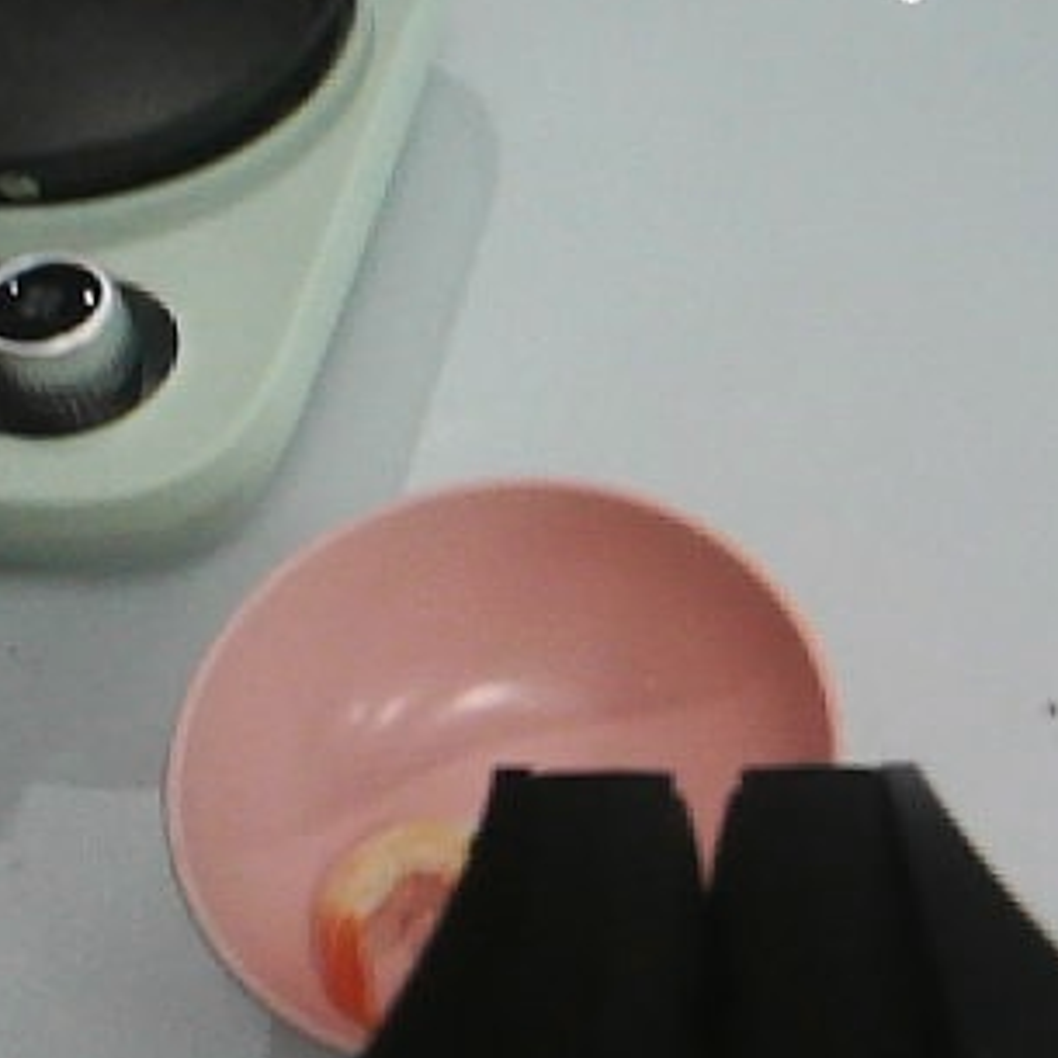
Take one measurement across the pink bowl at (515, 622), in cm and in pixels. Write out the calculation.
Actual size: about 13.4 cm
Opposite edges: (178, 879), (756, 567)
Size in pixels = sqrt((756 - 178)^2 + (879 - 567)^2) = 657 px
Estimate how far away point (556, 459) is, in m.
0.46
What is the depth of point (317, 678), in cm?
37.8
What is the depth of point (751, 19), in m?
0.58
